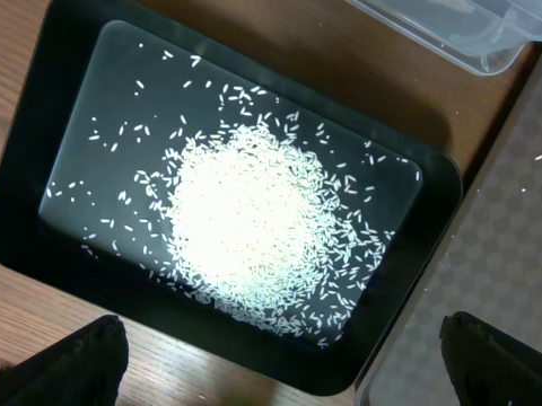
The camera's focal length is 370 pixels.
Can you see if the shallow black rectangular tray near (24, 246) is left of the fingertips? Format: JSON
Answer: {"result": true}
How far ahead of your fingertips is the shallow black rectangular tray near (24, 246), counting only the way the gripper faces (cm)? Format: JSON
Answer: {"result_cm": 14.8}
